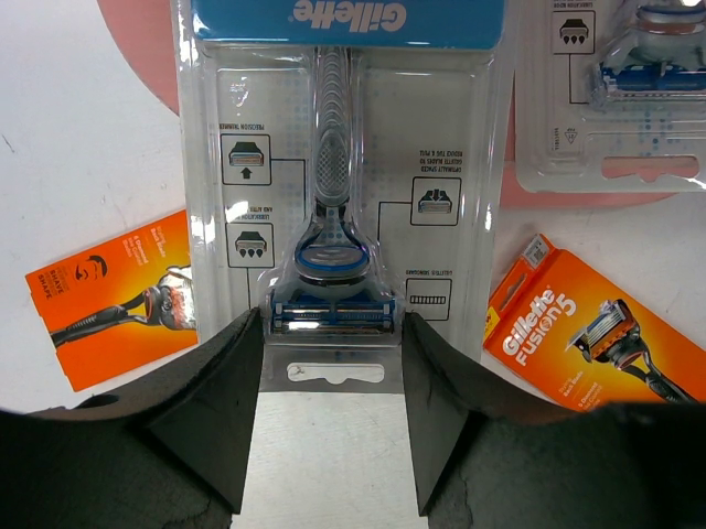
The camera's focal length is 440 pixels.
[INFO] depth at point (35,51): 0.351 meters
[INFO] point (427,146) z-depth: 0.142 meters
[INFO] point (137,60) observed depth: 0.161 meters
